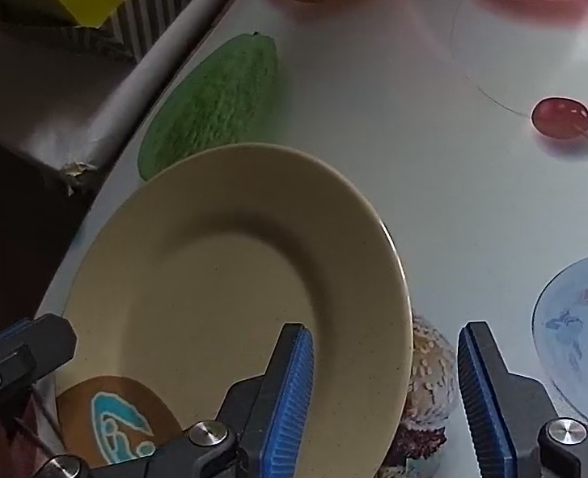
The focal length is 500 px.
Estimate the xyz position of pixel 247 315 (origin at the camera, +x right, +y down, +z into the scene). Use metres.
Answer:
(-0.016, 0.026, 0.169)

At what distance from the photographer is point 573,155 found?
0.472ft

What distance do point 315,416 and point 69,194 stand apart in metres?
0.21

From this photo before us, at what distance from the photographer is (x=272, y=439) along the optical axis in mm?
82

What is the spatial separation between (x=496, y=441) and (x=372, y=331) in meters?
0.07

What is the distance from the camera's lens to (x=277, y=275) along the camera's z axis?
169 millimetres

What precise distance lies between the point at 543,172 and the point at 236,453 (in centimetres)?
12.8

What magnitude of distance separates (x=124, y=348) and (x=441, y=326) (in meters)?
0.12

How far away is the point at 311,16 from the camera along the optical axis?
0.23 metres

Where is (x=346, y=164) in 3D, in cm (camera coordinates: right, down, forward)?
(1.9, -2.8, 18.4)

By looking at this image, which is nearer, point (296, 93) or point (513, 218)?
point (513, 218)

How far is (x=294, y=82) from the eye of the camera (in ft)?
0.70

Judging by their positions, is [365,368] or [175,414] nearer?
[365,368]

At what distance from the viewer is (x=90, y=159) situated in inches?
10.97

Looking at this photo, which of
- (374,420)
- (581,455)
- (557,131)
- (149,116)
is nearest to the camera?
(581,455)

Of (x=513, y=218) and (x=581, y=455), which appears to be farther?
(x=513, y=218)

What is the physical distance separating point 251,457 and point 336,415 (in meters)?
0.06

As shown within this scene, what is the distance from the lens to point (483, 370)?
9.2 cm

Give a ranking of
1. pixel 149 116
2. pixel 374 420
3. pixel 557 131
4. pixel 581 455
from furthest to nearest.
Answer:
pixel 149 116
pixel 557 131
pixel 374 420
pixel 581 455

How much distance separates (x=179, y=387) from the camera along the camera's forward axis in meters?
0.17

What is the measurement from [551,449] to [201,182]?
157 mm

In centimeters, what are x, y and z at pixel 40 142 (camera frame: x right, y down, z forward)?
(-18.1, -6.4, 31.4)

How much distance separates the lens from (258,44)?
23.6 centimetres
